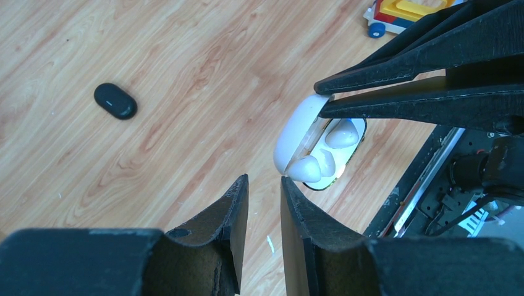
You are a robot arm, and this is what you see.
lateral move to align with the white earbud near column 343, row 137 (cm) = right by 4.4
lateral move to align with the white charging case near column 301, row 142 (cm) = right by 1.9
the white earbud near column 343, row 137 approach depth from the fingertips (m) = 0.019
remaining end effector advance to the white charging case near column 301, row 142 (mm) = 12
